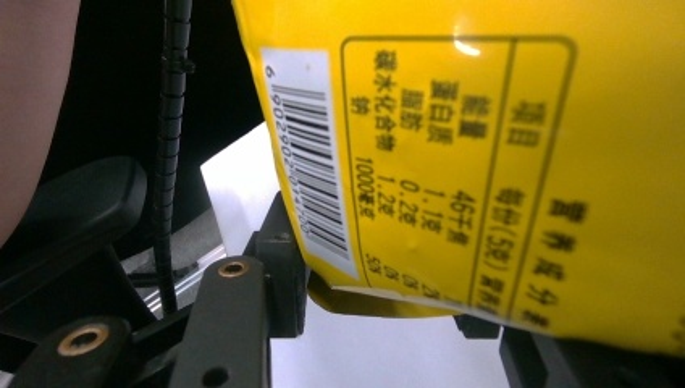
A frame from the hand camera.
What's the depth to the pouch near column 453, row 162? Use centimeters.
5.1
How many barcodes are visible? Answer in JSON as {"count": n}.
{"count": 1}
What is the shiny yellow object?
A food packet
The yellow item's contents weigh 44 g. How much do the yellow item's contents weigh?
The yellow item's contents weigh 44 g.
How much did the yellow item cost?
The photo doesn't show what the yellow item cost, so I can't tell.
